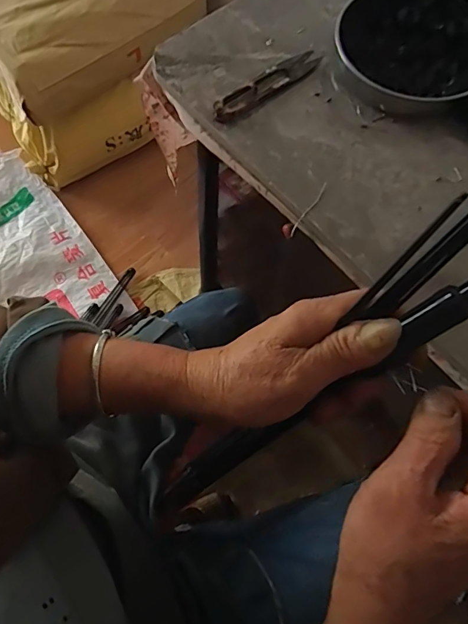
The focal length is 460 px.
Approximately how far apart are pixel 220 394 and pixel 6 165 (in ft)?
4.306

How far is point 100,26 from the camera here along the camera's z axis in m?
1.077

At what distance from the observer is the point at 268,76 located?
0.426 metres

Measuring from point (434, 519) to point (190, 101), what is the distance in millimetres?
373

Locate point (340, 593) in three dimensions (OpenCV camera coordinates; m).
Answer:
(0.050, 0.136, 0.227)

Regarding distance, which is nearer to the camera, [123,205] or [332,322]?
[332,322]

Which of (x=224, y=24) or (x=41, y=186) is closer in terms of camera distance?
(x=224, y=24)

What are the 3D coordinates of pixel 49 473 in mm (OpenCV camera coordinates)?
(-126, 109, 297)

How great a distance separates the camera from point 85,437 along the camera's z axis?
17.89 inches

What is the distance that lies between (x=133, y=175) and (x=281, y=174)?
1.052 m

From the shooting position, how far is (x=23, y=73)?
101.3 centimetres

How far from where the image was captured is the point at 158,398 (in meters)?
0.266

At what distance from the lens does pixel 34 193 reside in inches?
49.82

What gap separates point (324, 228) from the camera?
379 millimetres

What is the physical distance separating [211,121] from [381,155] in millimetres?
152

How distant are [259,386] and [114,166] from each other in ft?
4.098

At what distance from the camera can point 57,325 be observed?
0.882 ft

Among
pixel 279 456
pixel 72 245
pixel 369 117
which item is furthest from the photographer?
pixel 72 245

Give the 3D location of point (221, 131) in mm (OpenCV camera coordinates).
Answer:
(-13, -161, 410)

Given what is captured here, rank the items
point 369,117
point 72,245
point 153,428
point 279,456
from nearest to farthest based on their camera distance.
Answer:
point 369,117, point 153,428, point 279,456, point 72,245

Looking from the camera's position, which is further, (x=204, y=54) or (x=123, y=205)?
(x=123, y=205)

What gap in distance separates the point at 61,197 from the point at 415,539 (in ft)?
4.191

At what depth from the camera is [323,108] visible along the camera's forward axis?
42.2cm
